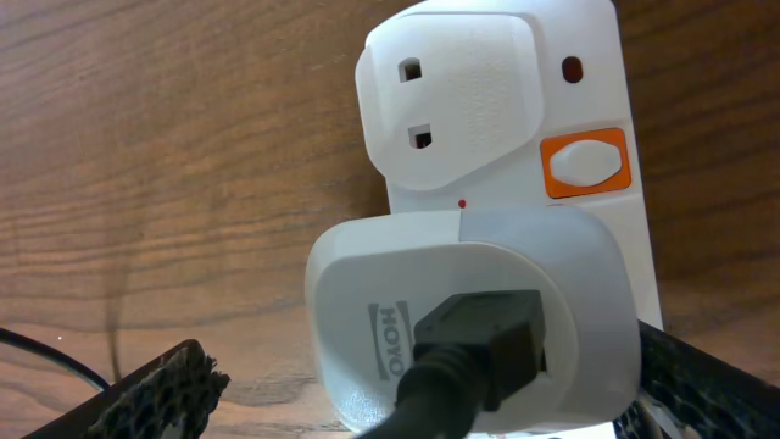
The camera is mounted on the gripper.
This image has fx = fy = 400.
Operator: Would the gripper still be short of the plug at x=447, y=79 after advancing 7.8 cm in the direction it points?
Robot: no
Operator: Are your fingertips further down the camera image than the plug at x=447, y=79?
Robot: yes
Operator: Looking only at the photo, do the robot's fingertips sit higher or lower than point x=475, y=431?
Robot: higher
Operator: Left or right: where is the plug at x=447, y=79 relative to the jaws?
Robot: right
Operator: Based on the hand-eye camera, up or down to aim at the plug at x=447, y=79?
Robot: up
